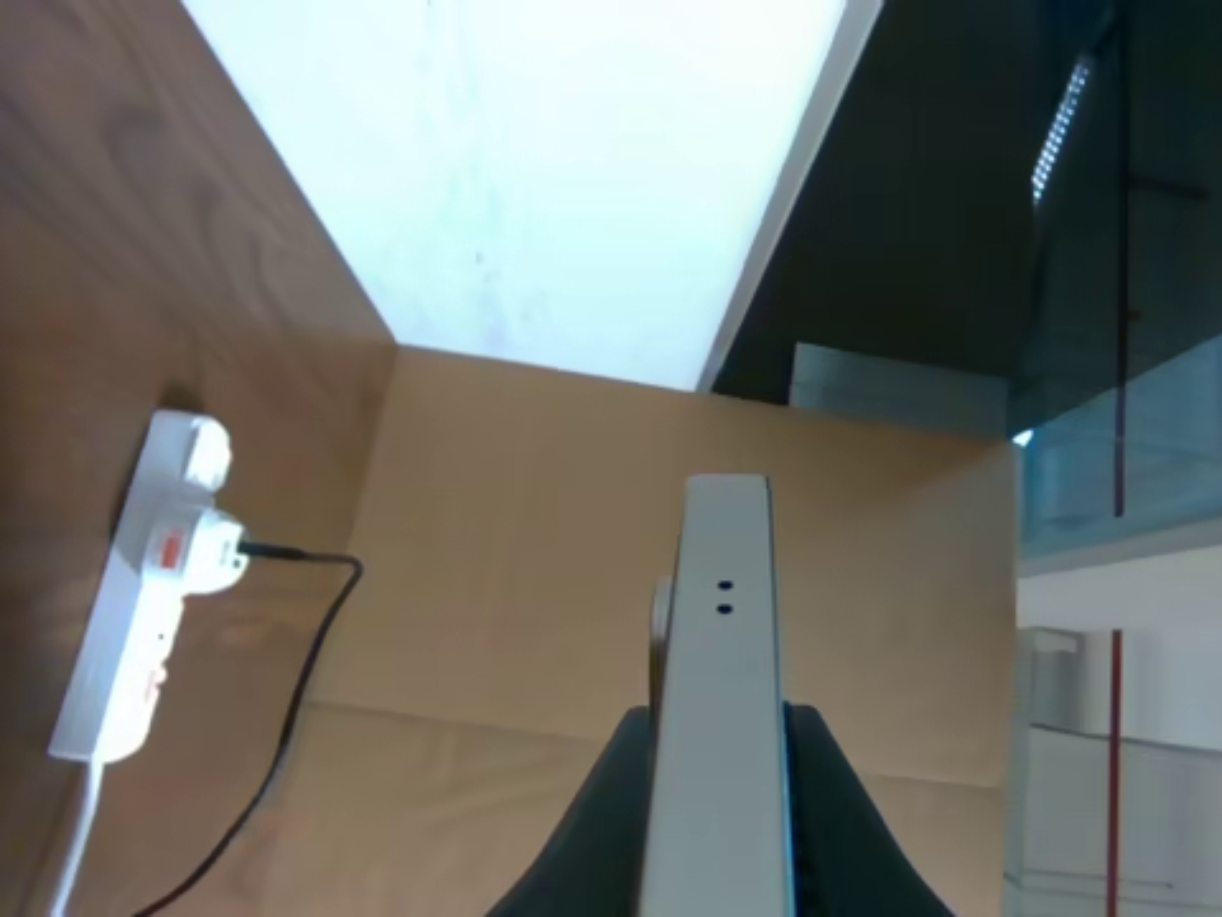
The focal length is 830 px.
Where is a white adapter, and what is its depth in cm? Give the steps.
Pixel: (174, 548)
Opposite edges: (113, 761), (219, 423)
Size in the image = √((219 − 113)² + (761 − 423)²) = 354 px
Real size ≈ 20.7 cm
Distance from the camera = focal length × real size ÷ size in the image = 830 × 20.7 ÷ 354 = 48.5 cm
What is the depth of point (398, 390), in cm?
96.1
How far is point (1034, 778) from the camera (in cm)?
300.5
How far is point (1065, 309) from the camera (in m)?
0.806
